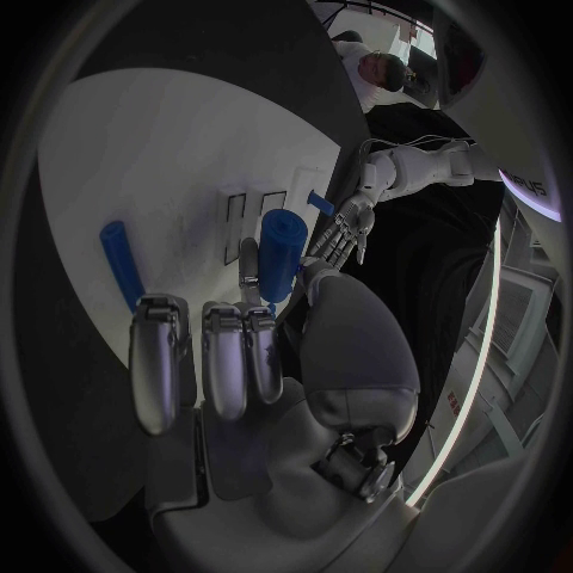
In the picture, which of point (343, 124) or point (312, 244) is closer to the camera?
point (343, 124)

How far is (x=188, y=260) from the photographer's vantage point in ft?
0.388

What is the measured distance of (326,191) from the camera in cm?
31.5

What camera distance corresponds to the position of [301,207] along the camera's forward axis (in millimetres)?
242

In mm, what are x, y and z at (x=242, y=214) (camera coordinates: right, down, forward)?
(-34, -50, 132)

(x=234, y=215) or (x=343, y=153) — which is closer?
(x=234, y=215)

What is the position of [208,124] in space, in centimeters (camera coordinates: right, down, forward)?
(-4.7, -8.3, 7.7)

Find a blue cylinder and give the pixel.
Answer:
[281,253]

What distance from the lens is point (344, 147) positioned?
28.6cm

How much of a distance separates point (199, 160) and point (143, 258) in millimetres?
64

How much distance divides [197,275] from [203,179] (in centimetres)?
6.9

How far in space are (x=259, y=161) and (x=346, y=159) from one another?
12.38 inches

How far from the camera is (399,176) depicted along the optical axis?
33.8 cm

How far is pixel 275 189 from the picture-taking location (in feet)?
0.502

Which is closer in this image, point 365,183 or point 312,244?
point 365,183

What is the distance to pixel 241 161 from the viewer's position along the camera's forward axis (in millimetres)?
116

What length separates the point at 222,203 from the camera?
11.4cm

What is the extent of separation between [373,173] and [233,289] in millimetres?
378
